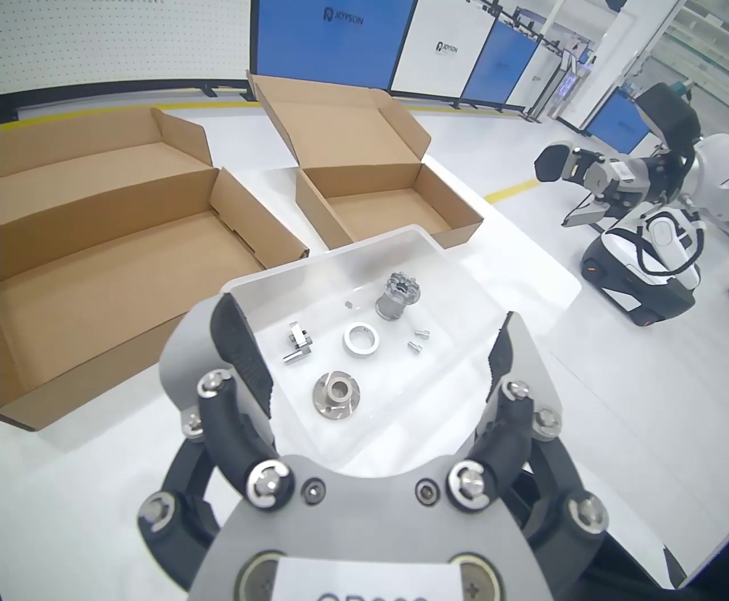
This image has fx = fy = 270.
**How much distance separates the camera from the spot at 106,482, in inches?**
9.1 inches

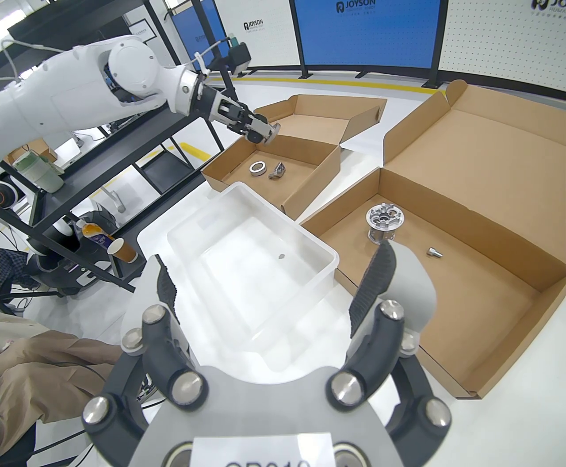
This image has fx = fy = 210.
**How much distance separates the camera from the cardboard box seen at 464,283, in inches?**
12.1 inches

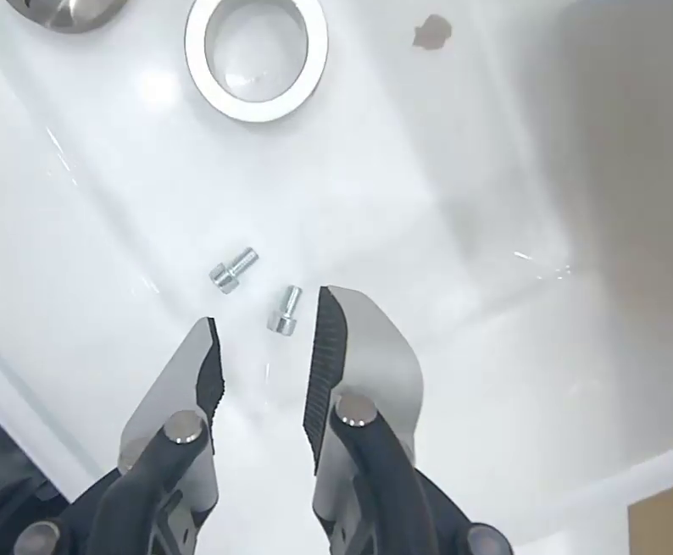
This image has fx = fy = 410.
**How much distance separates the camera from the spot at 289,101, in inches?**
6.5 inches

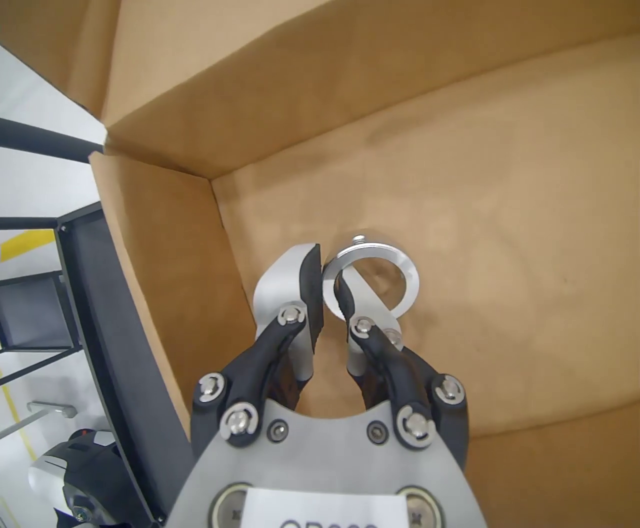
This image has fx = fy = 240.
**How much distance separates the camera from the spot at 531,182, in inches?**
4.9 inches

